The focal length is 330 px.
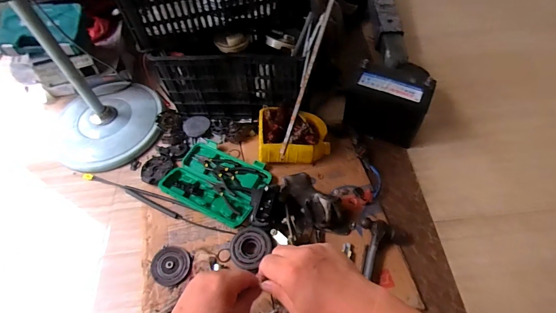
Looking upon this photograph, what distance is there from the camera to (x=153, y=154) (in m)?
1.10

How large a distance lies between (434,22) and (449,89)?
0.45m

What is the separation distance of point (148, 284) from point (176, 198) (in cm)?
24.4

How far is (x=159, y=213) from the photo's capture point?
38.50 inches

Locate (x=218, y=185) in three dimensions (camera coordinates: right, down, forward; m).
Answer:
(-0.180, 0.087, 0.988)

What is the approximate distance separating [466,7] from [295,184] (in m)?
1.19

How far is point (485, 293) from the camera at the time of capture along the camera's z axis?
32.75 inches

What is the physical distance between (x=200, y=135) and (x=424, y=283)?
80.8 centimetres

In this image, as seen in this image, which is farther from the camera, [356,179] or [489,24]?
[489,24]

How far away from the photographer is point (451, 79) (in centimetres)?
117.8

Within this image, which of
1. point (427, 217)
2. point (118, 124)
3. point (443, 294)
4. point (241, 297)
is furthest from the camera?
point (118, 124)

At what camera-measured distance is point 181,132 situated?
3.718 ft

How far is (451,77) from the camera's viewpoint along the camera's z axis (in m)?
1.18

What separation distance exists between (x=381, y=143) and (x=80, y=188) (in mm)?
995

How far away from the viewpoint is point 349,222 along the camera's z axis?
0.93m

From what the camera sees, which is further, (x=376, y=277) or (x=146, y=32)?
(x=146, y=32)

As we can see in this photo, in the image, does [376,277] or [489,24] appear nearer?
[376,277]

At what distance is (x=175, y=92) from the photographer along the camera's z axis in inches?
44.14

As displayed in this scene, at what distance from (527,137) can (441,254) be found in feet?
1.68

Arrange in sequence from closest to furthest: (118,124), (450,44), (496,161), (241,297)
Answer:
(241,297) → (496,161) → (118,124) → (450,44)

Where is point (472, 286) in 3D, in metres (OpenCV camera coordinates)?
(0.503, 0.336, 0.845)

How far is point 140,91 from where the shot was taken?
1.28 meters

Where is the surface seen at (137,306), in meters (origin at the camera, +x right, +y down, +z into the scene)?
(-0.361, 0.383, 0.838)
